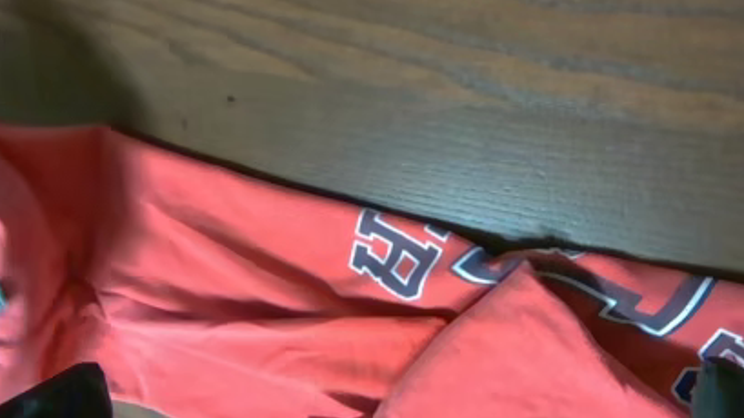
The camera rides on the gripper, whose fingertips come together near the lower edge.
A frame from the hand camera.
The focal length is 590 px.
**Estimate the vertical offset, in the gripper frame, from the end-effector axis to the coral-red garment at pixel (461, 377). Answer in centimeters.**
Down: 11.9 cm.

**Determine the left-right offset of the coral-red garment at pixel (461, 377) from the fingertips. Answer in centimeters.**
Right: 2.9 cm.

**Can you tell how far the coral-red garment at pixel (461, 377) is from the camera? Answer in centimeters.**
27.3 cm.

